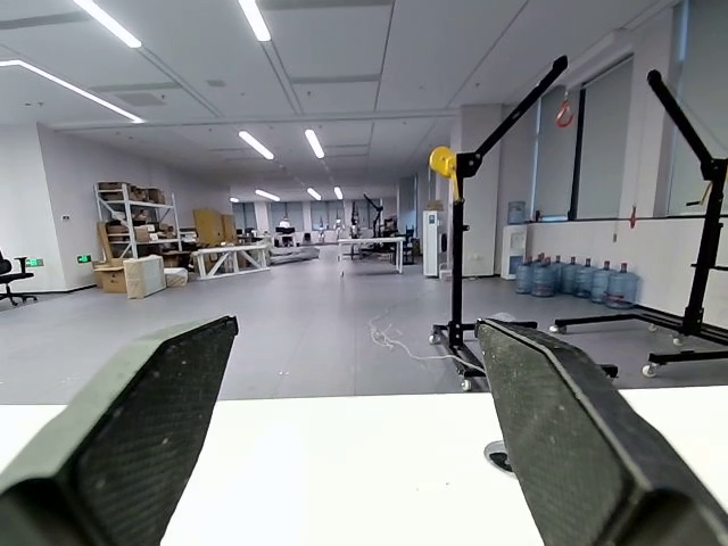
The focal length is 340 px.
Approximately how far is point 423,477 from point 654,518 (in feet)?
0.970

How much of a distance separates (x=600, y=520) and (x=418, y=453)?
31.4 cm

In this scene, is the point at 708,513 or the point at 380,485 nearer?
the point at 708,513

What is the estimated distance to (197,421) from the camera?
76 mm

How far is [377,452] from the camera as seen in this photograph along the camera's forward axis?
345mm

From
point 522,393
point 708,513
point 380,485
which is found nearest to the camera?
point 708,513

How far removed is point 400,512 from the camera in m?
0.273

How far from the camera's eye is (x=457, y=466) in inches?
12.62

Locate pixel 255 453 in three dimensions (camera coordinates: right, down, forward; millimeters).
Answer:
(-109, 156, 349)

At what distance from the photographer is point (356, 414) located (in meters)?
0.413

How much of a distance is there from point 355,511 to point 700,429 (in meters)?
0.373

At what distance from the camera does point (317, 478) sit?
313 millimetres

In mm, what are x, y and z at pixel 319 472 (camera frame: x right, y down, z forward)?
(-41, 161, 320)

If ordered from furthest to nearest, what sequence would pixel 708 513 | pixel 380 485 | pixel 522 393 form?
pixel 380 485, pixel 522 393, pixel 708 513

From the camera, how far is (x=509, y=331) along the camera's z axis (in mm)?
81

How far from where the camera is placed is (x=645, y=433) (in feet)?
0.167

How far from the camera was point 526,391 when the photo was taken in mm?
74

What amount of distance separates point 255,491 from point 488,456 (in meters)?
0.217

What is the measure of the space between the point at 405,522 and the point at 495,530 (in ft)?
0.215

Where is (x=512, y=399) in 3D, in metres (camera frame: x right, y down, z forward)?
(0.034, 0.023, 0.080)

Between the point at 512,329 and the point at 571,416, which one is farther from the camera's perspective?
the point at 512,329

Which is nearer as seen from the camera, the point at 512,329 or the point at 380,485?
the point at 512,329

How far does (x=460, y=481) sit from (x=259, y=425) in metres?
0.223
